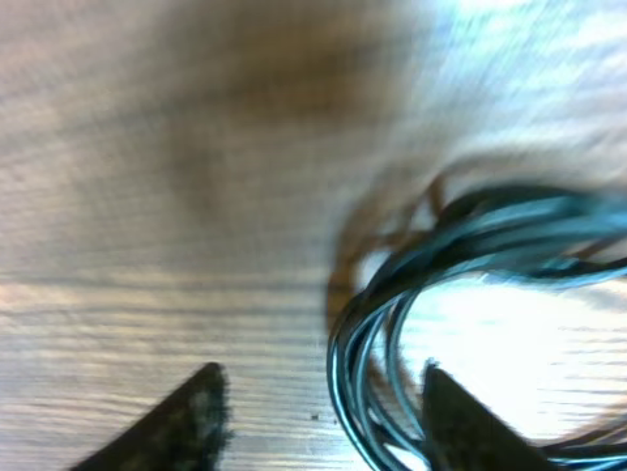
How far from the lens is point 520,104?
0.103 m

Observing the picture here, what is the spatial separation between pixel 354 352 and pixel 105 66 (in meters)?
0.107

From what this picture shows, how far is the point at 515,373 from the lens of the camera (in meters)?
0.137

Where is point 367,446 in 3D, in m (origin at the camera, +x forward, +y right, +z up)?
(0.148, 0.019, -0.074)

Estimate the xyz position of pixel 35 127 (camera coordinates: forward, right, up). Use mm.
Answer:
(120, -77, 30)

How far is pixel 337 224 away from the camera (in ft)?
0.400

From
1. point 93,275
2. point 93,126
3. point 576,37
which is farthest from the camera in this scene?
point 93,275

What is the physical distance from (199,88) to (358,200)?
5.1 cm

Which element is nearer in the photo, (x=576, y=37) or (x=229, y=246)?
(x=576, y=37)

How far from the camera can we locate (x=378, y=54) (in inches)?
4.01

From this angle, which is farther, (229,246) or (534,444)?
(534,444)

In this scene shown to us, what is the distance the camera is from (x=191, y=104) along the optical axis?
0.112 m

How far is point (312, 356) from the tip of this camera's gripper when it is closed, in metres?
0.050

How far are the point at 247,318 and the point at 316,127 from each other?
6.7 cm

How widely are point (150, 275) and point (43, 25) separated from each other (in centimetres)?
7.3

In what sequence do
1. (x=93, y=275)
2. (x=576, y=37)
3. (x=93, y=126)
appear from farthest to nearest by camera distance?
1. (x=93, y=275)
2. (x=93, y=126)
3. (x=576, y=37)

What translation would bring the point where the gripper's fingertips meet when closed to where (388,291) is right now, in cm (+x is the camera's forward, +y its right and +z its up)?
(2.6, 1.9, 1.8)

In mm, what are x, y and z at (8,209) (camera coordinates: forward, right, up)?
(133, -94, 8)

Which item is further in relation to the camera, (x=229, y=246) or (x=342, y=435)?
(x=342, y=435)

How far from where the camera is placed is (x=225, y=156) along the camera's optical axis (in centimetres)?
11.7

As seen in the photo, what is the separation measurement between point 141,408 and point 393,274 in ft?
0.372

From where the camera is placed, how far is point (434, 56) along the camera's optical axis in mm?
101

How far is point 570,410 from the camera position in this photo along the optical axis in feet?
0.464

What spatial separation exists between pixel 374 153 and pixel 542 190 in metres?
0.046

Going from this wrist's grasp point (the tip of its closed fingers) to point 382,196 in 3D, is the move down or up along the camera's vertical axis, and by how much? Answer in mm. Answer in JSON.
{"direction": "up", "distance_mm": 45}

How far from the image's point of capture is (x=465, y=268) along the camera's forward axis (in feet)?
0.385

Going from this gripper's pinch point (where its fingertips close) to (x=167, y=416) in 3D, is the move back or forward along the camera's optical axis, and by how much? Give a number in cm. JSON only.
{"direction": "back", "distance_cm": 2.7}
